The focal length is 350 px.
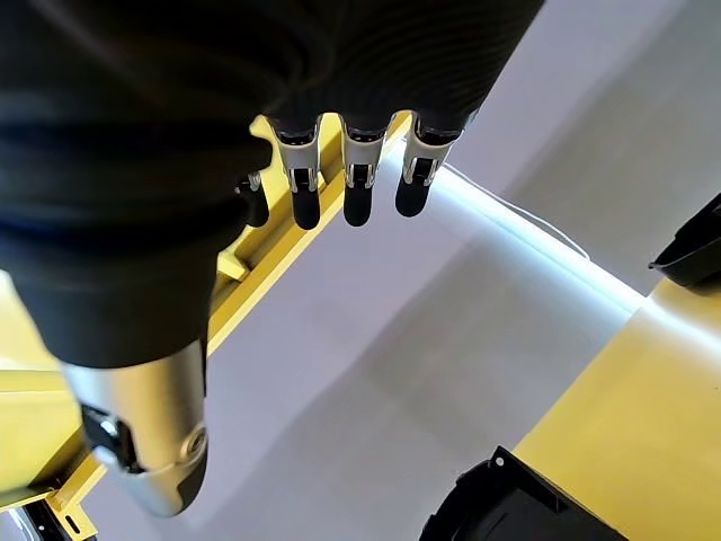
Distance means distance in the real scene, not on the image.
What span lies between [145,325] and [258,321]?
28.96 inches

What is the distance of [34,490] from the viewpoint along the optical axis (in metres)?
0.497

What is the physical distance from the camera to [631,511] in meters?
0.188

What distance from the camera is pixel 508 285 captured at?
69.2 cm

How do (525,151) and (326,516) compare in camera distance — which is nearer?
(326,516)

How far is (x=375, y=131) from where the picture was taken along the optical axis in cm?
13.1

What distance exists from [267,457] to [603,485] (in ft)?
2.014

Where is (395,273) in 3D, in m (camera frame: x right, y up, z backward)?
(0.110, 0.030, -0.741)

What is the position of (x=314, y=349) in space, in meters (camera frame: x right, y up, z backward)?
(-0.060, -0.129, -0.738)

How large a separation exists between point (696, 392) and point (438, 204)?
1.963 ft

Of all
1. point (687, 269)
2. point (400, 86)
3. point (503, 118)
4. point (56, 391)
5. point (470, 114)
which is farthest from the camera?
point (503, 118)

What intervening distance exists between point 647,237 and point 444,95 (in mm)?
799

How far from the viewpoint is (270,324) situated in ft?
2.526

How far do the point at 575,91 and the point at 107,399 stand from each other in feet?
3.193

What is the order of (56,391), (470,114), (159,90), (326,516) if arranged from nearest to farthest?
(159,90), (470,114), (56,391), (326,516)

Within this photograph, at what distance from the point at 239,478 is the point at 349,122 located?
29.75 inches

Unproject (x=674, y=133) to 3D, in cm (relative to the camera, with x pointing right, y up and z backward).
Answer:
(65.2, 30.4, -69.6)

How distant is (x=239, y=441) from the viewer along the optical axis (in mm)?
724

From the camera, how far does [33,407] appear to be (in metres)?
0.388

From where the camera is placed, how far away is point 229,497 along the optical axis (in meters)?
0.701

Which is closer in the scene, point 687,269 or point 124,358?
point 124,358

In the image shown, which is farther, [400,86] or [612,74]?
[612,74]

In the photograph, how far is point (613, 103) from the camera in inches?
28.82
